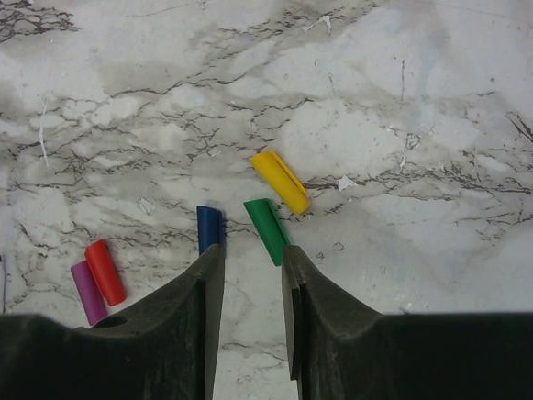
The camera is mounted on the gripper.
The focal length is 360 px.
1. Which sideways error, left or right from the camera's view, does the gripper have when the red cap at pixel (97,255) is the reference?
right
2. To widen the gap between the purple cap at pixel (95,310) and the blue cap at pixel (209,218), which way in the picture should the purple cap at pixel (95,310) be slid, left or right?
left
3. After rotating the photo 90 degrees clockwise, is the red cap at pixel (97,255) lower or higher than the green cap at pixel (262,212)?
higher
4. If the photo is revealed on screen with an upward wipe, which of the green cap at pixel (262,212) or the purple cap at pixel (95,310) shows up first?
the purple cap
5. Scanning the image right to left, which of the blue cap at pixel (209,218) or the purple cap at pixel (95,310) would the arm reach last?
the purple cap
